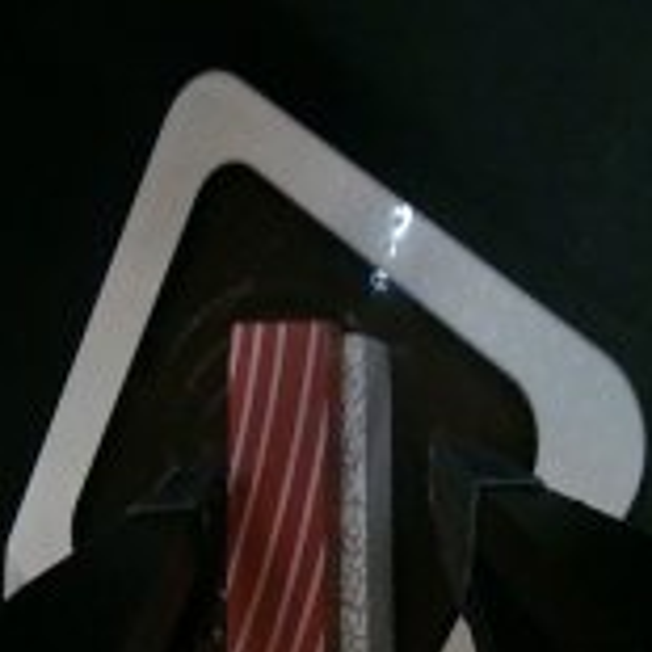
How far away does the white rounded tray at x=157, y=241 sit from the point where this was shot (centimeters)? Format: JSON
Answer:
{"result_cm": 24.0}
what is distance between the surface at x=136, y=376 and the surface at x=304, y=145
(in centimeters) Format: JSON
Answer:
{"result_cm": 8.9}
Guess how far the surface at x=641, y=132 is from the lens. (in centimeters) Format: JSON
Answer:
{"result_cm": 20.1}
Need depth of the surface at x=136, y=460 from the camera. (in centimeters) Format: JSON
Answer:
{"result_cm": 24.0}
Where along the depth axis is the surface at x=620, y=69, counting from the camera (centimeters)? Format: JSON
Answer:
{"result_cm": 20.5}
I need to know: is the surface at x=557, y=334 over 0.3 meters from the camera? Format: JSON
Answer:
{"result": false}
